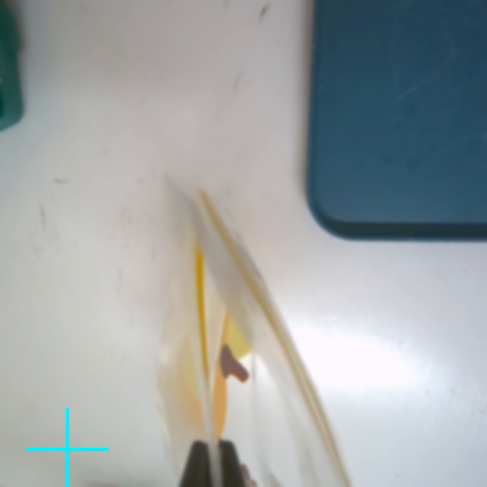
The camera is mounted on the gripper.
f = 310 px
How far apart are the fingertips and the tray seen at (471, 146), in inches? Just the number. 9.3
